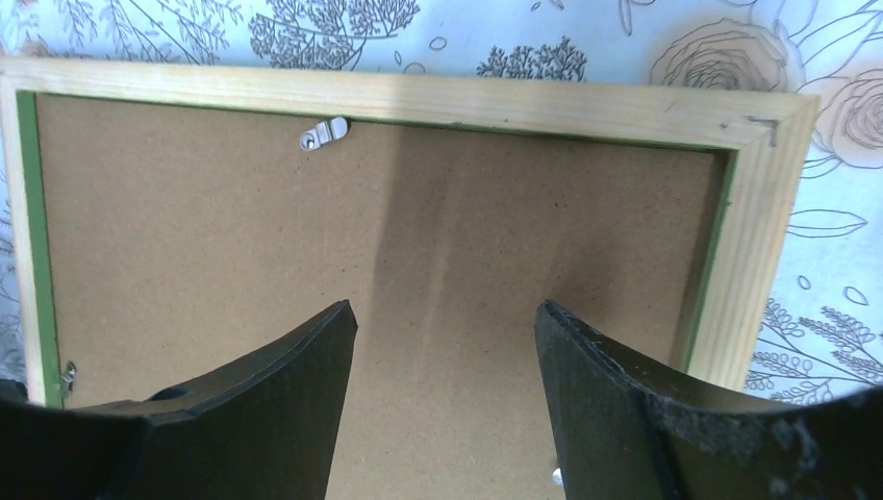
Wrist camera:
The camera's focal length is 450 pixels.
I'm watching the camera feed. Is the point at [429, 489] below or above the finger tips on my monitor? below
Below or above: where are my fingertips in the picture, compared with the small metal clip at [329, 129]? below
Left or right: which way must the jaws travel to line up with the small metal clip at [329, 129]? left
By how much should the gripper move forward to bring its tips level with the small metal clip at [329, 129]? 2.4 in
